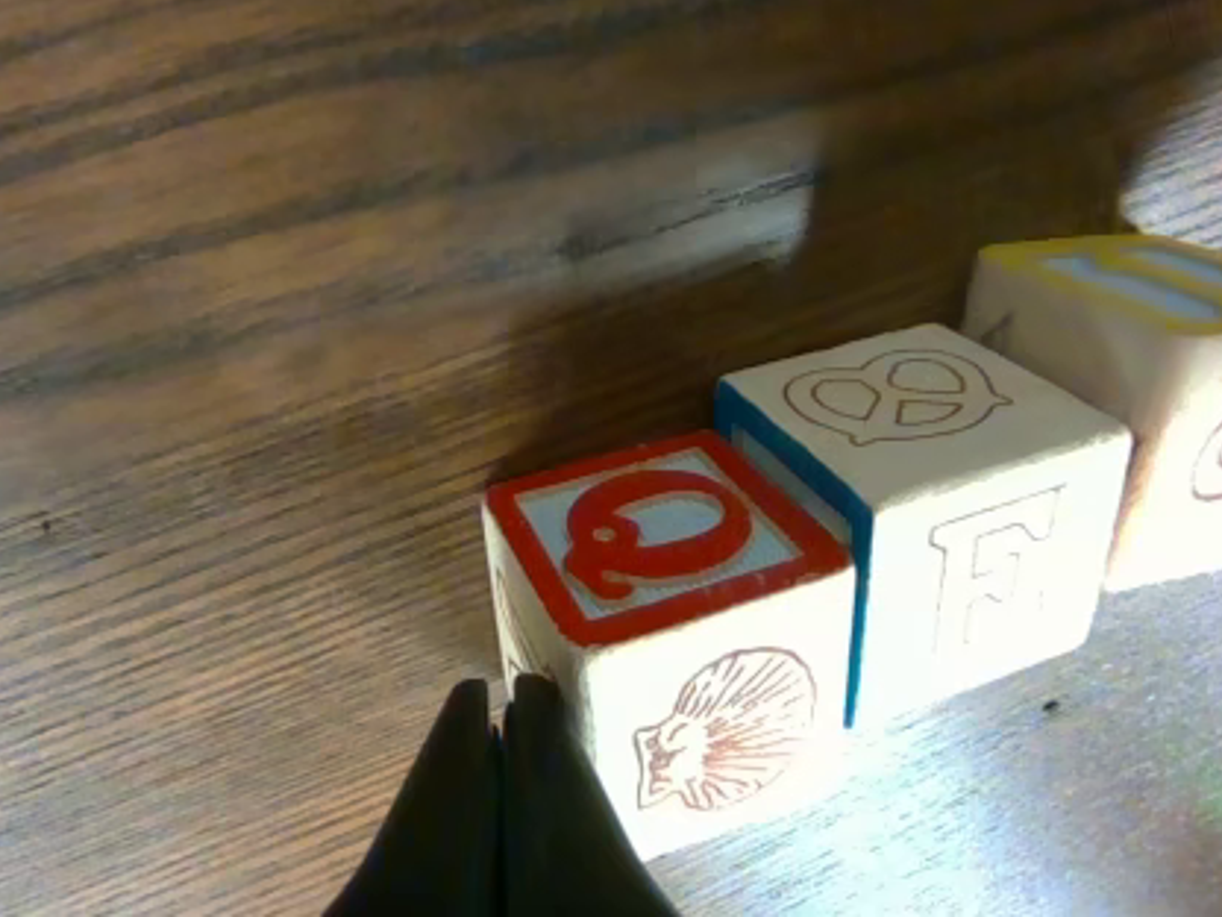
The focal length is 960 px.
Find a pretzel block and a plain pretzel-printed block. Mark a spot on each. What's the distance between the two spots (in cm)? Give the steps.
Pretzel block: pixel (935, 451), depth ≈ 9.5 cm
Plain pretzel-printed block: pixel (674, 580), depth ≈ 9.1 cm
Difference in the image plane ≈ 2.9 cm
Depth difference = 9.5 - 9.1 = 0.4 cm
Distance = sqrt(difference in the image plane^2 + depth difference^2) = sqrt(2.9^2 + 0.4^2) = 2.9 cm
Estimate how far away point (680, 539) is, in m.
0.096
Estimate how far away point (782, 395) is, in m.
0.106
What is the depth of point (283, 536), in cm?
10.4
